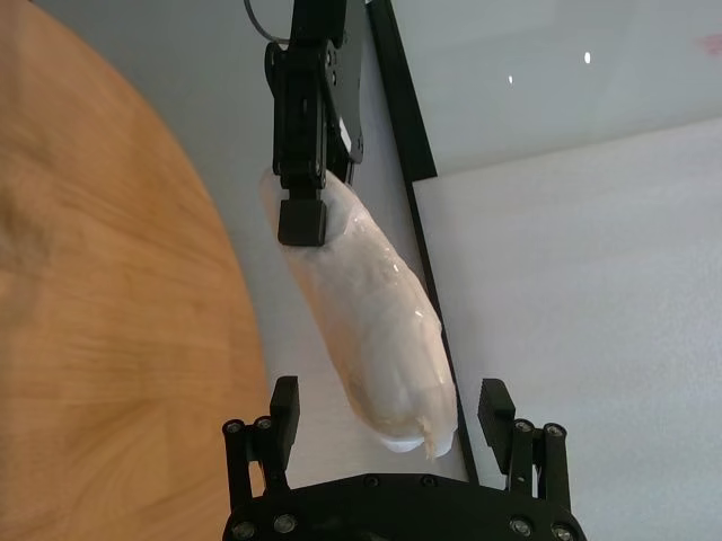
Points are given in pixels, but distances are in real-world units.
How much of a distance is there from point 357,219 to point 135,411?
0.26m

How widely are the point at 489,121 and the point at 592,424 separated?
50.2 centimetres

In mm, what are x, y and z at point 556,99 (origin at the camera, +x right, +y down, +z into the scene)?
(331, -293, 746)

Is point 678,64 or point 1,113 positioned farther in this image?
point 678,64

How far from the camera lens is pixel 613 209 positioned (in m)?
0.62

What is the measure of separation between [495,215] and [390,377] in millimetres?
547

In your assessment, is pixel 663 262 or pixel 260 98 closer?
pixel 663 262

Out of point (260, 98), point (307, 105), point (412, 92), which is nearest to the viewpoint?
point (307, 105)

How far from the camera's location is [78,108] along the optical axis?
1.095 ft

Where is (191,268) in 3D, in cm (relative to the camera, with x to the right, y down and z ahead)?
(-17.7, -0.4, 46.4)

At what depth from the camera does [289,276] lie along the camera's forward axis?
70.4 centimetres

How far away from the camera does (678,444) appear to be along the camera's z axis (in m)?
0.48

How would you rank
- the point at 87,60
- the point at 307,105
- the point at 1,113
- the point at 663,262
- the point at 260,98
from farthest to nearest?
1. the point at 260,98
2. the point at 663,262
3. the point at 87,60
4. the point at 1,113
5. the point at 307,105

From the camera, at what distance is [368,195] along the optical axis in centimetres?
73.7

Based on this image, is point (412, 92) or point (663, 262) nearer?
point (663, 262)

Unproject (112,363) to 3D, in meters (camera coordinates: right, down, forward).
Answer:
(-0.179, 0.065, 0.318)

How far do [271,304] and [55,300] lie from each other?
1.356 ft

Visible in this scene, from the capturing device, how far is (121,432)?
12.33 inches

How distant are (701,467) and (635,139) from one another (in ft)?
1.50

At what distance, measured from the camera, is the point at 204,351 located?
457mm

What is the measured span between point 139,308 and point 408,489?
31.7 centimetres

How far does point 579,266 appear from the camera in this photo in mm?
596

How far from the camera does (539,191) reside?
0.66 metres
